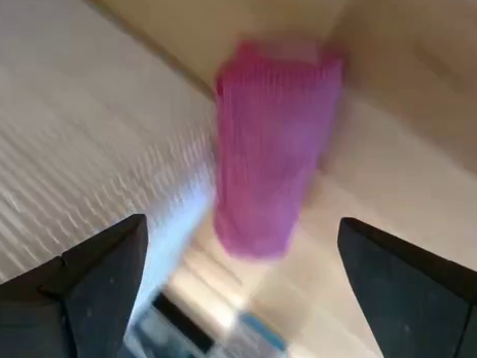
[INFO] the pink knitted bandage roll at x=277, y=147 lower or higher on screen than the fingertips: Higher.
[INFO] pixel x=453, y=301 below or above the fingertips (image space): Below.
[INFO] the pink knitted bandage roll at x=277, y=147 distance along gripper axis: 3.4 centimetres.
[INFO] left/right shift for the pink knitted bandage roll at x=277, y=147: Right by 1.3 centimetres.
